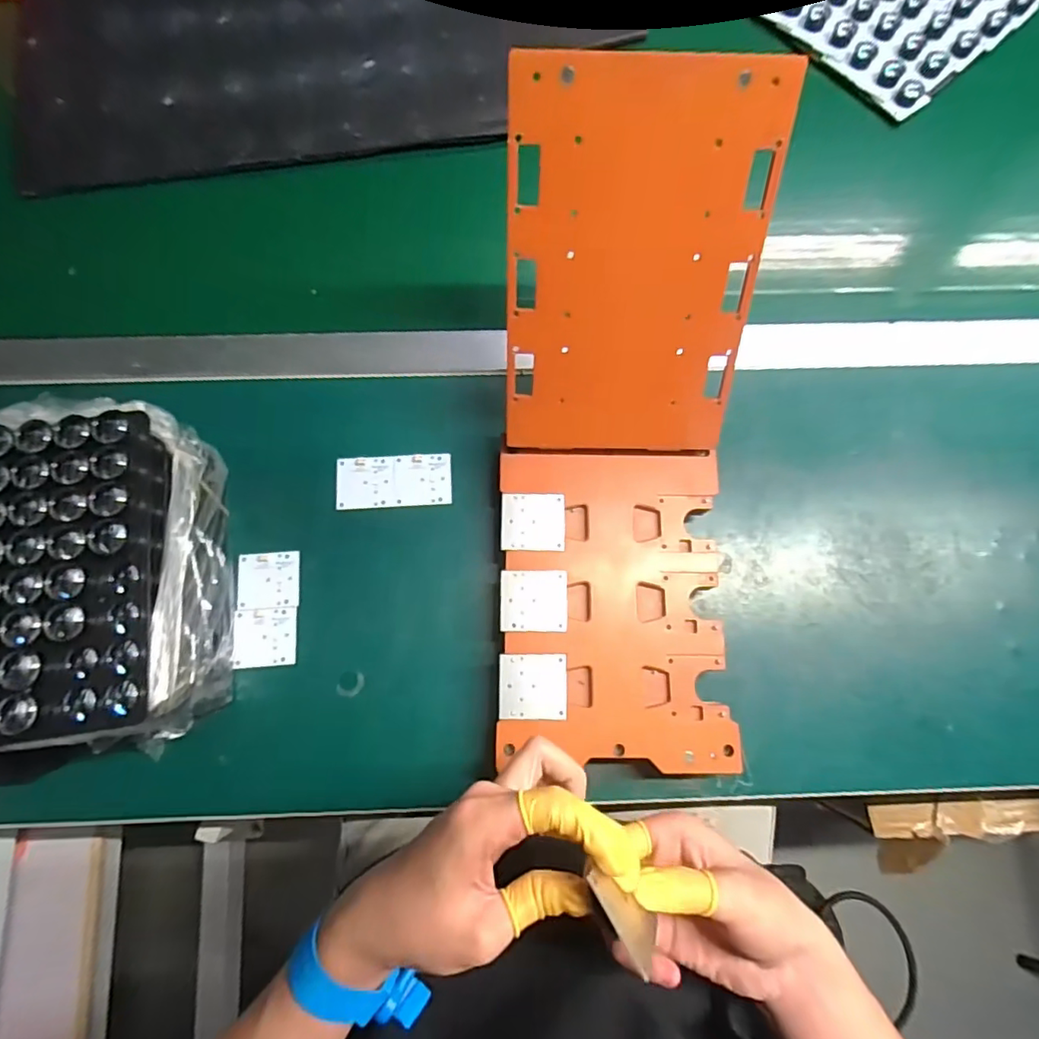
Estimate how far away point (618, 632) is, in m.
0.406
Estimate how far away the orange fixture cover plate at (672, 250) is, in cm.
35.4
